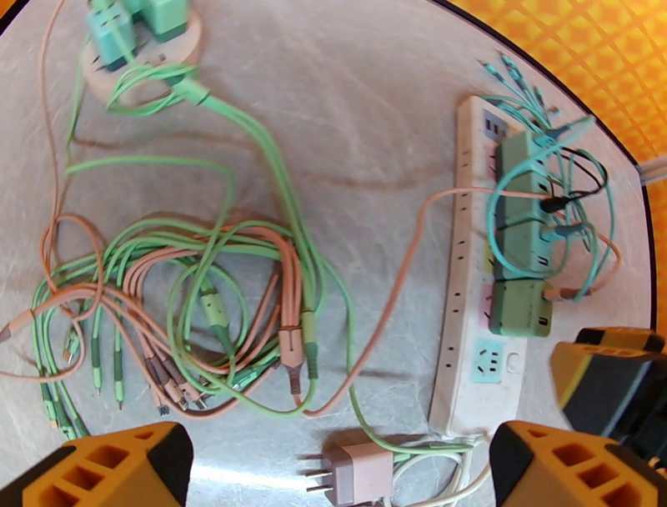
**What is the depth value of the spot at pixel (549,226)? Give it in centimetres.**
Roughly 22.1 cm.

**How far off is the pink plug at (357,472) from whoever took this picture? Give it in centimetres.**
Roughly 20.3 cm.

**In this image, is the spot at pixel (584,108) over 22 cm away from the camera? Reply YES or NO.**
YES.

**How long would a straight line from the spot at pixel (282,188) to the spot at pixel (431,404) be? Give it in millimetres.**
Roughly 201 mm.

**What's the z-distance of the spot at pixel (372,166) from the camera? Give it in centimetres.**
Roughly 26.8 cm.

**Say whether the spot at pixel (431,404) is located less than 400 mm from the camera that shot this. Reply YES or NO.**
YES.

